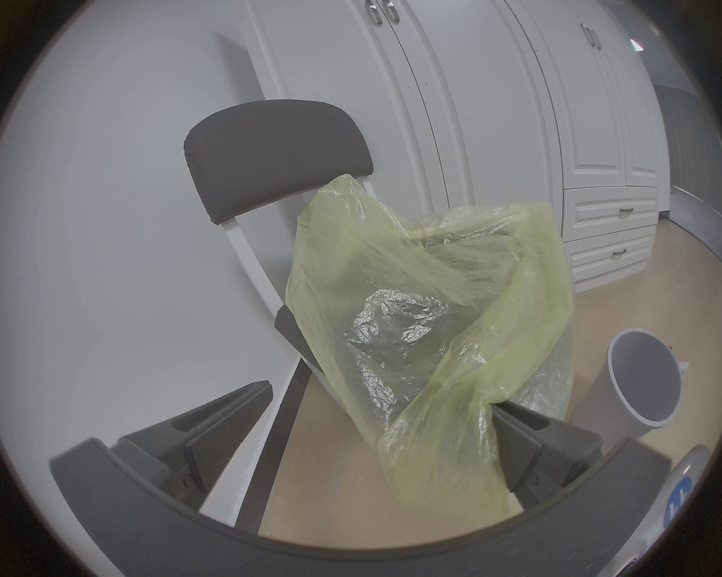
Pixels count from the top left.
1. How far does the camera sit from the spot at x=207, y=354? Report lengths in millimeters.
It's 377 millimeters away.
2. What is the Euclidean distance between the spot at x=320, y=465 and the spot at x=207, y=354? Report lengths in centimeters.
My estimate is 42.4 centimeters.
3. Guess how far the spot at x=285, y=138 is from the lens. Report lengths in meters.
It's 0.286 meters away.
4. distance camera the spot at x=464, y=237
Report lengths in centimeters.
The spot at x=464, y=237 sits about 27.7 centimeters away.
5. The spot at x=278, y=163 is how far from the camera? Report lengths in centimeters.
Close to 28.4 centimeters.
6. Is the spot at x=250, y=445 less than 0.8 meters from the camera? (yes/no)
Yes
